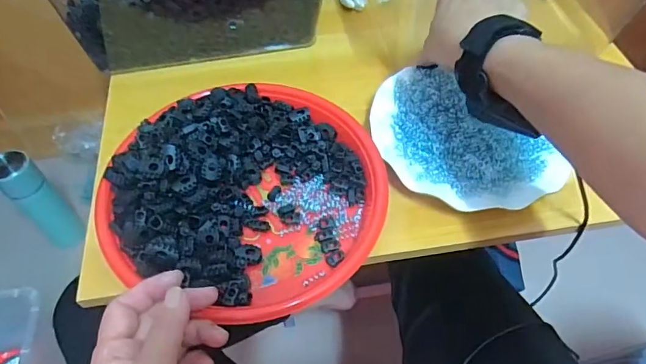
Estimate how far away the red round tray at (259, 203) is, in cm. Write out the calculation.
Edge pixels: (95, 203), (388, 203)
Actual span ≈ 25.4 cm
Span in the image = 388 − 95 = 293 px
Focal length ≈ 450 px
Distance = focal length × actual span ÷ span in the image = 450 × 25.4 ÷ 293 = 39.0 cm
